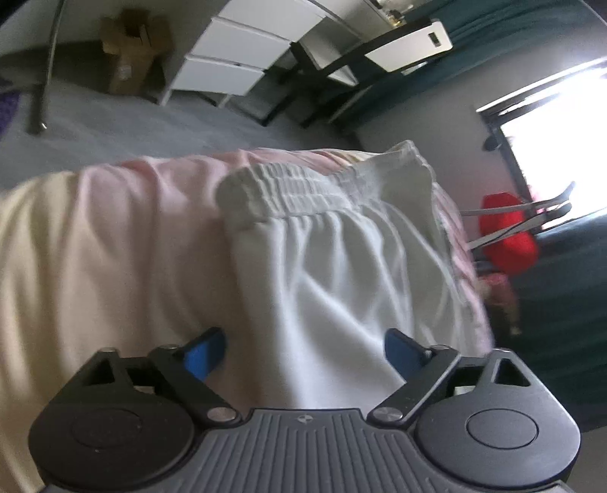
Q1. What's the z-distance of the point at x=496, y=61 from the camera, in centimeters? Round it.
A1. 107 cm

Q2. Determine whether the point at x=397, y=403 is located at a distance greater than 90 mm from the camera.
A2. no

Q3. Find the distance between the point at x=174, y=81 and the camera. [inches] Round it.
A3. 31 in

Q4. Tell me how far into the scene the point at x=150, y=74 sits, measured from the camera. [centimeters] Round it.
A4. 86 cm

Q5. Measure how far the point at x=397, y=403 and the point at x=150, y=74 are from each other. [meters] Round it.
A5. 1.33 m

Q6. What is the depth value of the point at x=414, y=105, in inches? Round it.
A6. 58 in

